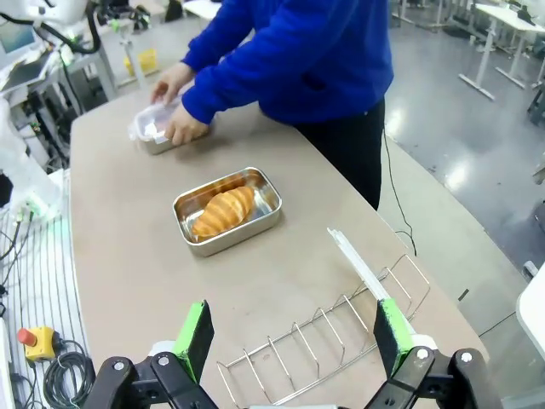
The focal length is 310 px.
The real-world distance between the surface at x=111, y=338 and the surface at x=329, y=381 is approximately 37.0 centimeters.
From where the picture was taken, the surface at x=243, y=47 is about 52.6 centimeters away.
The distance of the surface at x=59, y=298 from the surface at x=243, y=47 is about 74.6 centimeters.
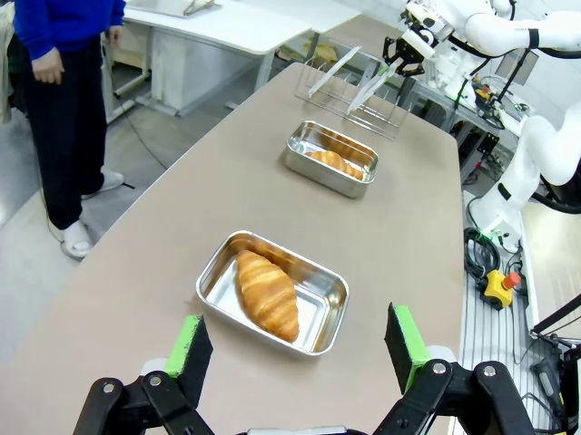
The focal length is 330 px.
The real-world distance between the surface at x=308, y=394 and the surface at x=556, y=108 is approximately 357.6 centimeters.
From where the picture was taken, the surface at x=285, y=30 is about 123.4 centimeters away.
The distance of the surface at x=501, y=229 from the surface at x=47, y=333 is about 113.0 centimeters.
